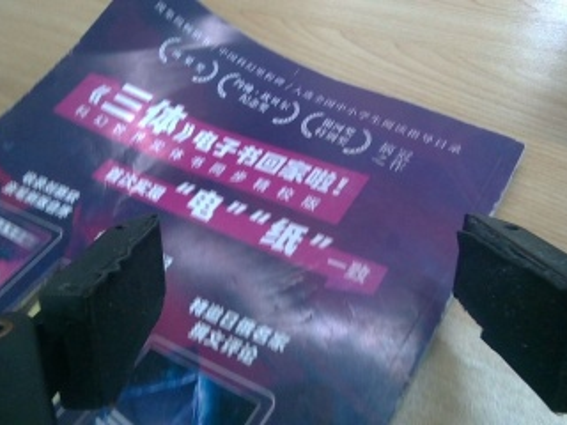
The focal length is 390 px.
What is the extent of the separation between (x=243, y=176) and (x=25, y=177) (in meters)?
0.087

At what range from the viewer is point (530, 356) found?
7.0 centimetres

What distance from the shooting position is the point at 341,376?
0.336ft

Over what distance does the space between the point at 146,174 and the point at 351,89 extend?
3.60 inches

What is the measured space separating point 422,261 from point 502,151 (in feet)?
0.179

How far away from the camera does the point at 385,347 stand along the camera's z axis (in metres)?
0.105

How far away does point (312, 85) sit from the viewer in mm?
167

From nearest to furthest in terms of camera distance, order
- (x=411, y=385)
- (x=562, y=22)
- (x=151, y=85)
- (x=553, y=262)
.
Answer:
(x=553, y=262) < (x=411, y=385) < (x=151, y=85) < (x=562, y=22)

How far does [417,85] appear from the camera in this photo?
6.87 inches

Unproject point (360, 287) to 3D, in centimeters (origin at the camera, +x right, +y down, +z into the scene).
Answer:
(2.3, 2.2, 11.6)

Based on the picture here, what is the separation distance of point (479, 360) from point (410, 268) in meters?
0.031

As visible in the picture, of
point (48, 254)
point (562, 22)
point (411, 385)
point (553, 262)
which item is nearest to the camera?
point (553, 262)

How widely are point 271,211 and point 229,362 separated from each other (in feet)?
0.167

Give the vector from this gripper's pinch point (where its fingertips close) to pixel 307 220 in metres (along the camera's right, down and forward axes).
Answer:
(0.002, -0.004, 0.018)

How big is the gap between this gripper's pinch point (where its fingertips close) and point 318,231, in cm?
1.6

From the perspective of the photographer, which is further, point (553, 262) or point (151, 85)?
point (151, 85)

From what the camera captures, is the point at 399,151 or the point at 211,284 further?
the point at 399,151

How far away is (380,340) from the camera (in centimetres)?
10.7

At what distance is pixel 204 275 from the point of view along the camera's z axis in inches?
4.84

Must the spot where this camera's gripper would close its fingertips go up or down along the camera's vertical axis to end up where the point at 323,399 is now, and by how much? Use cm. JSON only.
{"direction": "down", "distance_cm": 4.2}

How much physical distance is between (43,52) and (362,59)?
0.609 feet

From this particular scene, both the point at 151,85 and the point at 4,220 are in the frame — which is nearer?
the point at 4,220

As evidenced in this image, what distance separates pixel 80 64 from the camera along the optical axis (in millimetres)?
169

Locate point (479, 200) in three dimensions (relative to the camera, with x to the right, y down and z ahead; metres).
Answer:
(0.065, -0.004, 0.128)

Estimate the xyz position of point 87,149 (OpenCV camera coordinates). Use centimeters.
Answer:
(-7.9, -2.6, 15.4)

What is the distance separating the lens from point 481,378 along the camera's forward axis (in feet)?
0.349

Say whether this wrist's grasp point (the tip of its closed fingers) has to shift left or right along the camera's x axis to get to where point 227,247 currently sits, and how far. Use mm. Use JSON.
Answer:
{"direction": "left", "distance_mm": 25}
